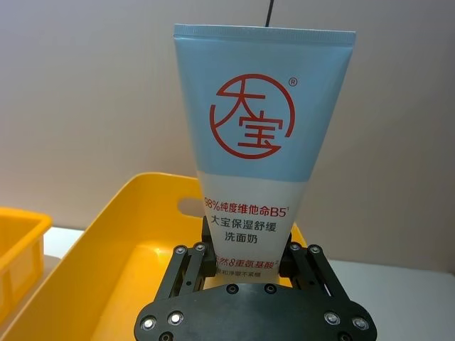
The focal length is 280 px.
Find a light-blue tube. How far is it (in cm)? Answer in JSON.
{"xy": [261, 87], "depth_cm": 11.6}
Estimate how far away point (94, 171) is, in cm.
40.1
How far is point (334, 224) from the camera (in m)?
0.460
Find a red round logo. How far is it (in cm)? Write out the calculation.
Position in the image: (264, 127)
Edge pixels: (210, 116), (294, 116)
Apparent size = 294 − 210 = 84 px
True size ≈ 3.7 cm
Depth = focal length × true size ÷ apparent size = 280 × 3.7 ÷ 84 = 12.3 cm
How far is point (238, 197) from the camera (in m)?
0.140
